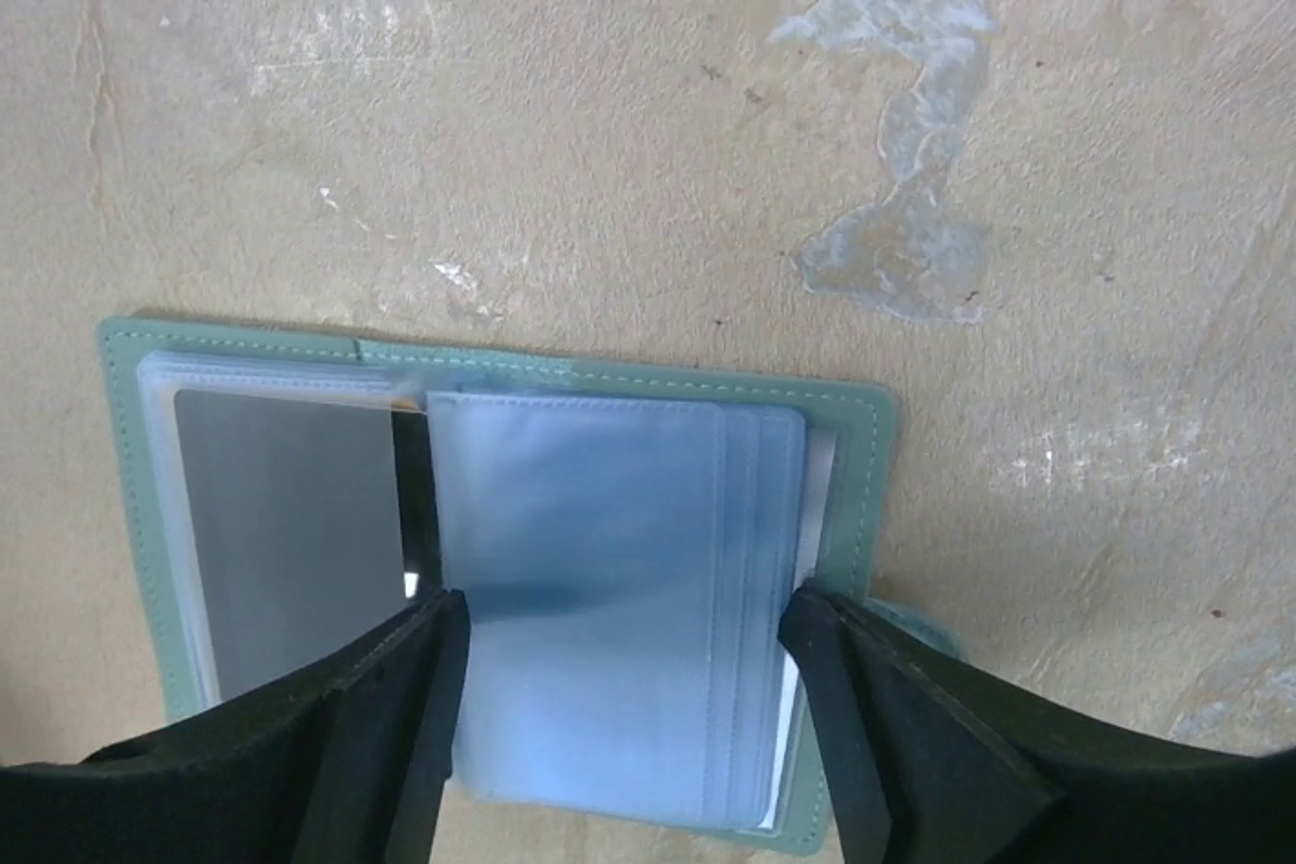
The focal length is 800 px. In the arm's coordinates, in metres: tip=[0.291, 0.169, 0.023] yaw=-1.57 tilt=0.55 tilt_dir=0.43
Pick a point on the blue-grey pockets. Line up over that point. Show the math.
Blue-grey pockets: at (615, 550)
Where the gripper would land: (649, 609)
Offset right in the image ≈ -0.006 m
Offset up in the image ≈ 0.012 m
Image right, in the arm's axes = (cos(yaw), sin(yaw)) = (cos(-1.57), sin(-1.57)) = (0.001, -1.000)
Image up, in the arm's axes = (-sin(yaw), cos(yaw)) = (1.000, 0.001)
Move = offset right × image right + offset up × image up = -0.006 × (0.001, -1.000) + 0.012 × (1.000, 0.001) = (0.012, 0.006) m
Goal = tip + move = (0.291, 0.169) + (0.012, 0.006) = (0.303, 0.175) m
Distance to move = √(0.012² + 0.006²) = 0.013 m
Lined up before moving (within 0.02 m)? 0.013 < 0.02, so yes
